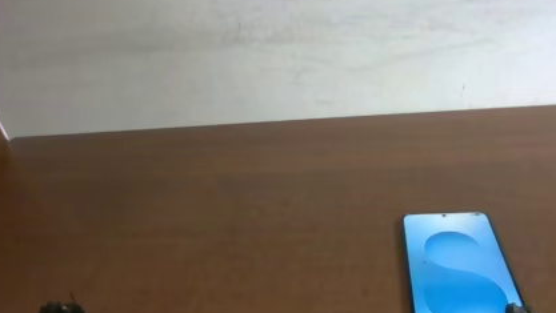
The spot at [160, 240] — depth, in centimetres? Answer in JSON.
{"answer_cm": 42}
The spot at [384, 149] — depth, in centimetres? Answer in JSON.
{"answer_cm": 52}
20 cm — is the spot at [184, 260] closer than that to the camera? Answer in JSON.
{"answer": false}
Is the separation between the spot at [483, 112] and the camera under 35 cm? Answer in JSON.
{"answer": false}
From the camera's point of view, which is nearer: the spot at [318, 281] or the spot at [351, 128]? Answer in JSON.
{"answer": "spot at [318, 281]"}
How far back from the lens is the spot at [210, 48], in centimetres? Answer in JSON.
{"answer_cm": 60}
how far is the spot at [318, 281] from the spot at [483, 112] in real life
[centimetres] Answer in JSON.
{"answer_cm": 37}
